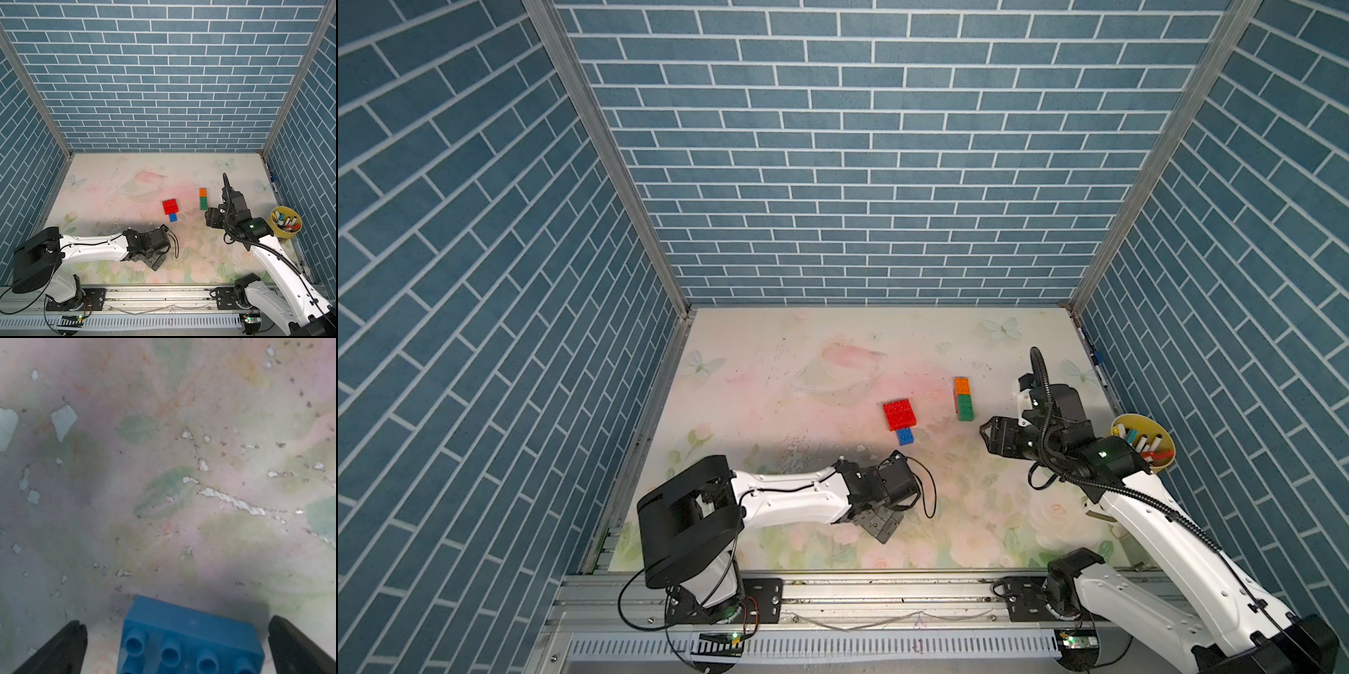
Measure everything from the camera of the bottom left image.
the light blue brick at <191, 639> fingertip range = 1.2 cm
